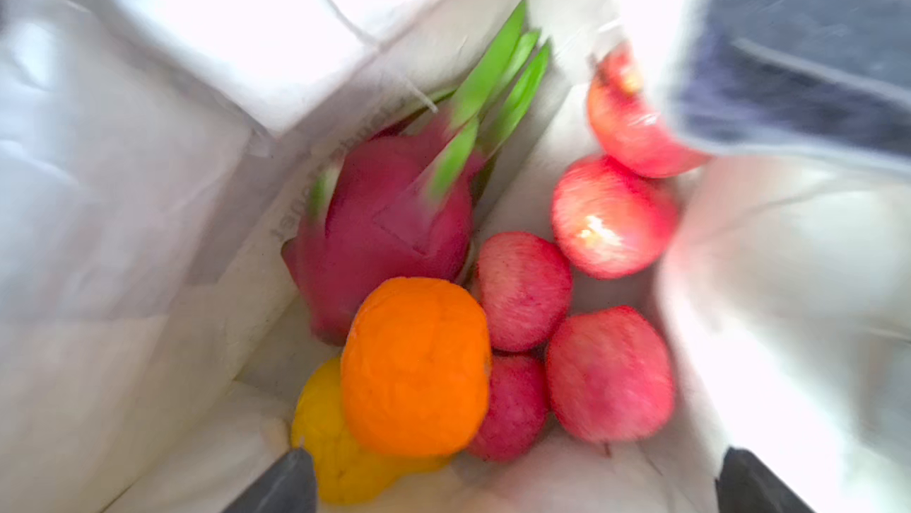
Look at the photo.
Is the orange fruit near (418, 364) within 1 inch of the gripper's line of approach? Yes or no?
No.
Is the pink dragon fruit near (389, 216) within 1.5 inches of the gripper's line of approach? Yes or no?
No.
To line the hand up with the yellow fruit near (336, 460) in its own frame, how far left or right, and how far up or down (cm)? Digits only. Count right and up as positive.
[-8.0, -11.2]
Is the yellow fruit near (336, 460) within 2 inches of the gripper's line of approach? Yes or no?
No.
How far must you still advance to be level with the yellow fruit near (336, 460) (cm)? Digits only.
8.8
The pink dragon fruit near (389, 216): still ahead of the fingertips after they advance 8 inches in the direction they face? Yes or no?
No.
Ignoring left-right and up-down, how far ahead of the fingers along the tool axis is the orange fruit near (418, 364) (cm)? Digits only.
7.0
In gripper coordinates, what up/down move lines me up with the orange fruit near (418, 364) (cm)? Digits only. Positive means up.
-3.9
